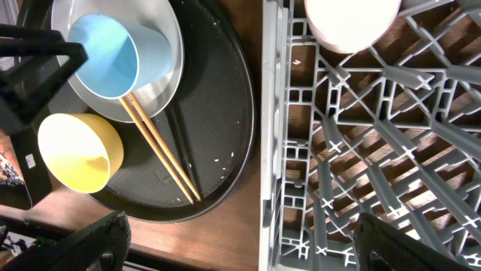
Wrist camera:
Input: For the yellow bowl near (80, 147) to be deleted by the crop, which half of the frame should be trimmed off, right or left?
Output: left
Input: If you stood behind the camera looking the way it points, which hand would be on the side of the yellow bowl near (80, 147): right or left?
Output: left
